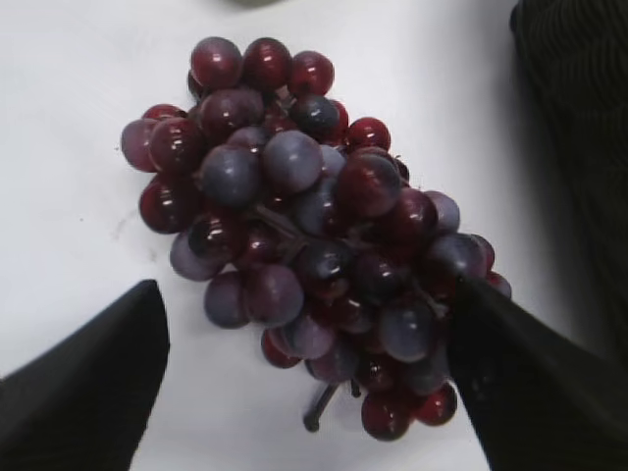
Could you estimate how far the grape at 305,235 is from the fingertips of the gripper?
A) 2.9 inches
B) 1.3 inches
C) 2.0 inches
B
